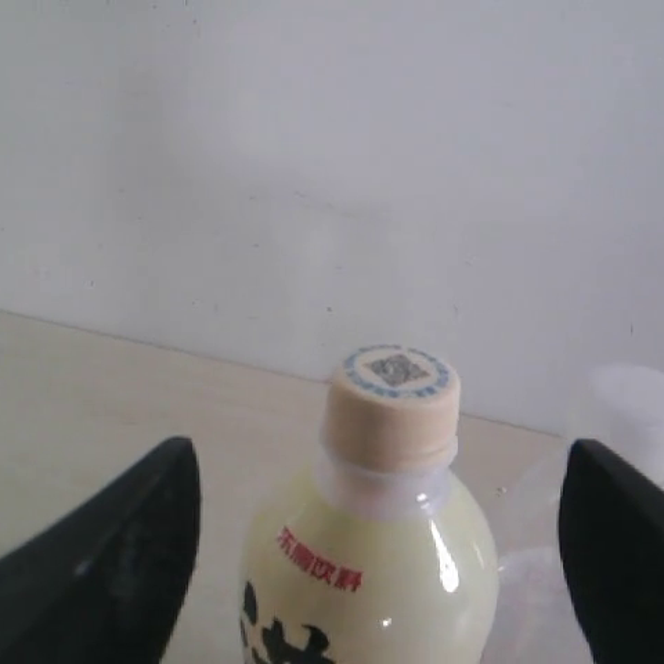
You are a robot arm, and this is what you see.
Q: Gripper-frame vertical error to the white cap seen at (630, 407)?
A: 18 cm down
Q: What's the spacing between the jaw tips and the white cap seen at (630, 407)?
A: 43 cm
